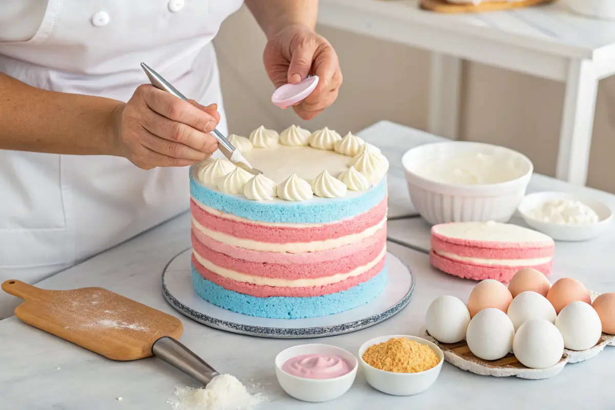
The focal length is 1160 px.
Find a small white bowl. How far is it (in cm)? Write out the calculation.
Location: (464, 195)
Edge pixels: (406, 180), (526, 188)
Apparent size = sqrt((526 - 406)**2 + (188 - 180)**2) = 120 px
Physical size ~ 14.3 cm
Depth = focal length * physical size / apparent size = 1160 * 14.3 / 120 = 138.2 cm
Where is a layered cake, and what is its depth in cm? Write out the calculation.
Location: (291, 225)
Edge pixels: (191, 264), (385, 188)
Apparent size = sqrt((385 - 191)**2 + (264 - 188)**2) = 208 px
Physical size ~ 21.7 cm
Depth = focal length * physical size / apparent size = 1160 * 21.7 / 208 = 121.0 cm
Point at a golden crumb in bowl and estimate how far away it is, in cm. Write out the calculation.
Location: (401, 356)
Edge pixels: (363, 354), (439, 359)
Apparent size = sqrt((439 - 363)**2 + (359 - 354)**2) = 76 px
Physical size ~ 7.2 cm
Depth = focal length * physical size / apparent size = 1160 * 7.2 / 76 = 109.9 cm
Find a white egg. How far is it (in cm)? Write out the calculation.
Location: (490, 334)
Edge pixels: (487, 360), (493, 307)
Apparent size = sqrt((493 - 487)**2 + (360 - 307)**2) = 53 px
Physical size ~ 5.0 cm
Depth = focal length * physical size / apparent size = 1160 * 5.0 / 53 = 109.4 cm
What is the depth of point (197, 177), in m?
1.24
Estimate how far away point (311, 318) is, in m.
1.21
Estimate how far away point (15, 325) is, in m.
1.21
